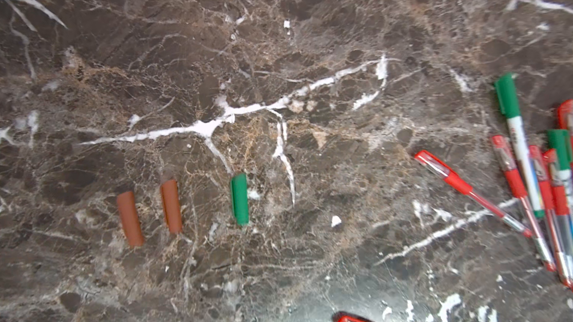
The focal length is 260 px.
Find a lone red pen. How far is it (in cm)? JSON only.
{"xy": [469, 193], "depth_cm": 25.5}
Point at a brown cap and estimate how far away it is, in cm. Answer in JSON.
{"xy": [130, 218], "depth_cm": 21.1}
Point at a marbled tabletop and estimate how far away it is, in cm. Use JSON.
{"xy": [322, 24], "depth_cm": 23.5}
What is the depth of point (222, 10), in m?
0.22
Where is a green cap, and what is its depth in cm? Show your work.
Position in the image: (240, 198)
Edge pixels: (238, 174), (242, 226)
Apparent size = sqrt((242 - 238)^2 + (226 - 174)^2) = 52 px
True size: about 4.3 cm
Distance from the camera = focal length * true size / apparent size = 260 * 4.3 / 52 = 21.5 cm
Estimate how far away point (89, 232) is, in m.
0.22
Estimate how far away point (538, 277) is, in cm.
27.6
